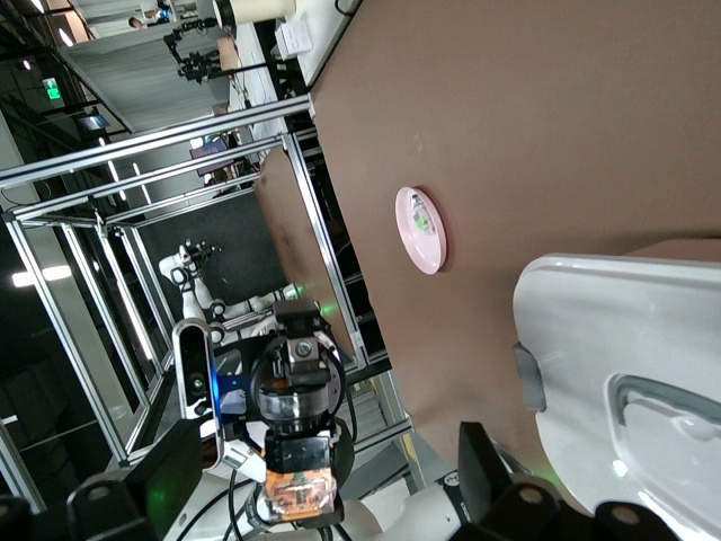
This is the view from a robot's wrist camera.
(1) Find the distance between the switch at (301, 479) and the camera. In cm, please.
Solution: around 32.1cm
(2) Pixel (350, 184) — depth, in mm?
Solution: around 1281mm
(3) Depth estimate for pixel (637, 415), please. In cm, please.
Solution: around 29.7cm
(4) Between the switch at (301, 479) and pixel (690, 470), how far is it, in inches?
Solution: around 10.1in
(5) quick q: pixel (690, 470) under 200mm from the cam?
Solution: no
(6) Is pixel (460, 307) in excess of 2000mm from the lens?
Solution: no
